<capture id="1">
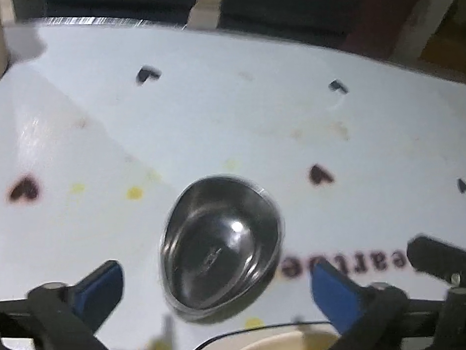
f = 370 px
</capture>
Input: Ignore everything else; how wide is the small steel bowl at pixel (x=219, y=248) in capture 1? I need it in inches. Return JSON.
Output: {"value_in": 3.4}
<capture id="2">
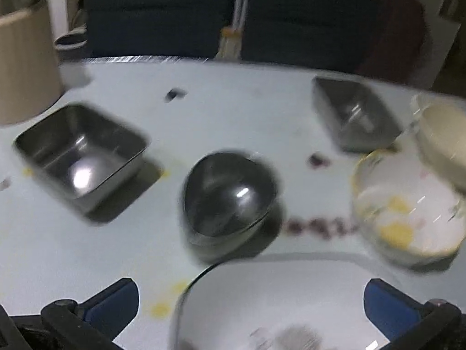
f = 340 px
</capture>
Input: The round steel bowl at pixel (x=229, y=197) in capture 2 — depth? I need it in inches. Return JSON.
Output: {"value_in": 13.9}
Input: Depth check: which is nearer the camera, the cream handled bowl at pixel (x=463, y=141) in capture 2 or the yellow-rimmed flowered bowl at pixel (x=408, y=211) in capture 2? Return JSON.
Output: {"value": "yellow-rimmed flowered bowl"}
